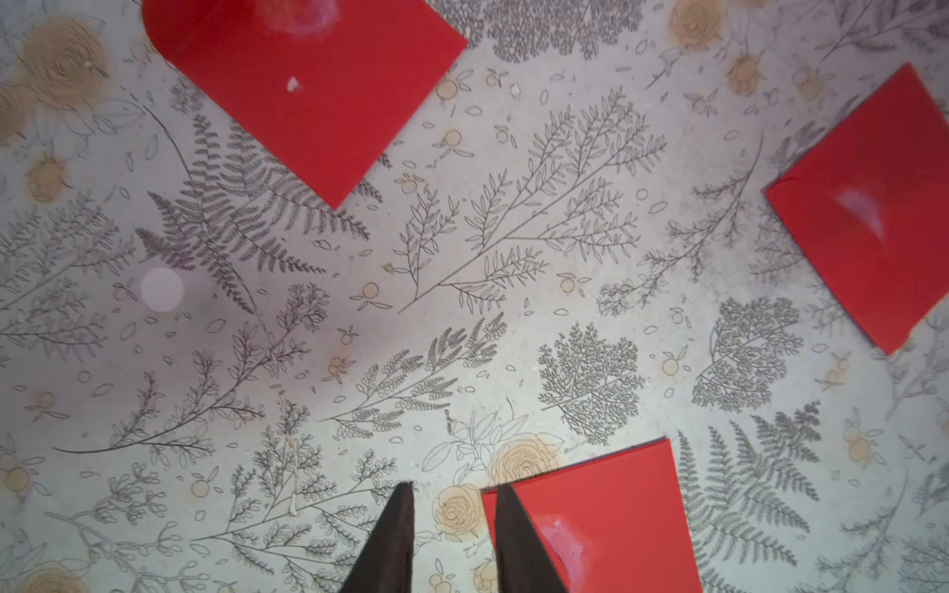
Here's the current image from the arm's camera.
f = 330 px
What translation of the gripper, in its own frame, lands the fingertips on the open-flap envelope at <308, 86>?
0.079 m left; 0.106 m up; 0.137 m forward
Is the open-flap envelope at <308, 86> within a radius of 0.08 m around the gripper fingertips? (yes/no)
no
